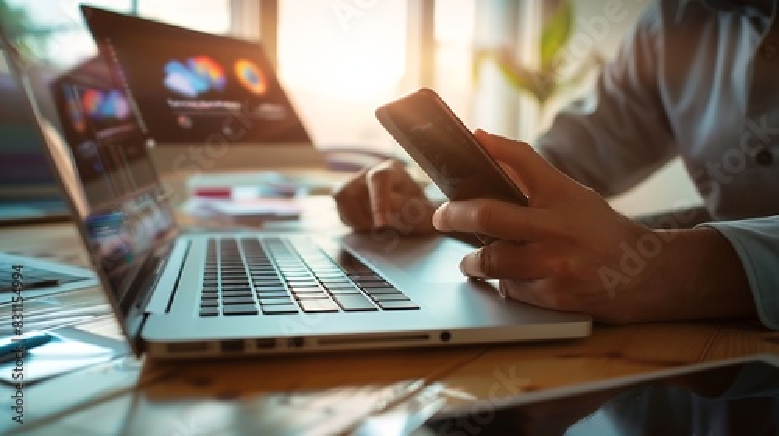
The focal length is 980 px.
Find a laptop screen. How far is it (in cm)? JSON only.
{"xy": [112, 186], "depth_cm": 69.1}
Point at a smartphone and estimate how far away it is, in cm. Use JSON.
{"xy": [446, 148], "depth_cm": 58.9}
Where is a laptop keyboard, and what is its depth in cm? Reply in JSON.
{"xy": [289, 281], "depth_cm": 65.0}
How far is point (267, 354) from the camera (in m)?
0.536
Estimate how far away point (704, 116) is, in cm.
101.0
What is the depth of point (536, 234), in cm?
58.5
